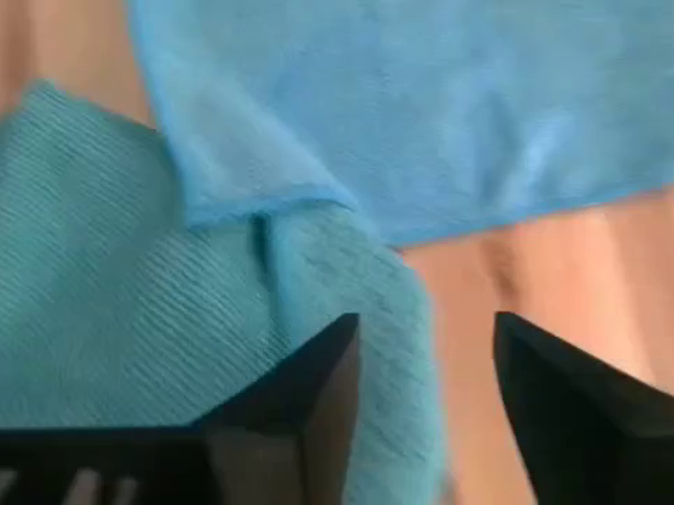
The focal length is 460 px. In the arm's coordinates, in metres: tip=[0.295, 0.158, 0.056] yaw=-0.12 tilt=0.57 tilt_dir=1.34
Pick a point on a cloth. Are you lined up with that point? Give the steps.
Cloth: pixel (97, 313)
Where the gripper would land: (402, 337)
Gap right in the picture ~ -0.099 m
Gap up in the picture ~ 0.006 m
Picture right, in the arm's axes = (cos(yaw), sin(yaw)) = (cos(-0.12), sin(-0.12)) = (0.993, -0.120)
Picture up, in the arm's axes = (-sin(yaw), cos(yaw)) = (0.120, 0.993)
Move = gap right * picture right + gap up * picture up = -0.099 * (0.993, -0.120) + 0.006 * (0.120, 0.993) = (-0.098, 0.018) m
Target = tip + move = (0.295, 0.158) + (-0.098, 0.018) = (0.197, 0.176) m
Length of the move = sqrt((-0.098)**2 + 0.018**2) = 0.100 m
Lined up (within 0.02 m)? 0.100 >= 0.02, so no
